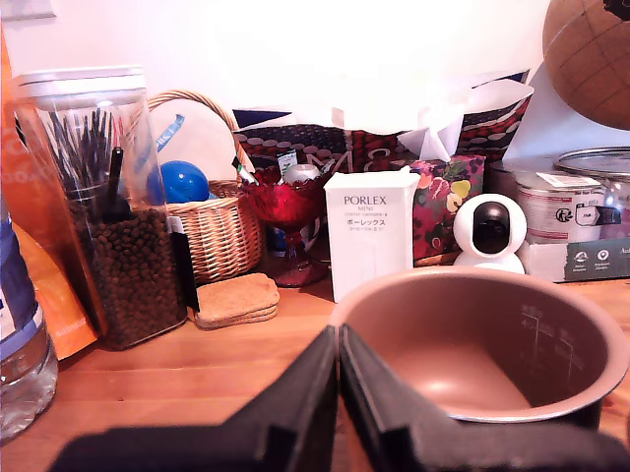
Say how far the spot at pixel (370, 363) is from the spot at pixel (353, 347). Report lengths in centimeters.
Approx. 0.9 cm.
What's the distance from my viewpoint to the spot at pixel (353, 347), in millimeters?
Approx. 113 mm.
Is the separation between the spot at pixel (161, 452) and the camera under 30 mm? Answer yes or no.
No.
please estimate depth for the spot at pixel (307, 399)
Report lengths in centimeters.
Approx. 8.8 cm.
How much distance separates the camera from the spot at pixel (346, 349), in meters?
Approx. 0.112 m.
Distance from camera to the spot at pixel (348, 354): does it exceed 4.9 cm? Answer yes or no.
Yes.
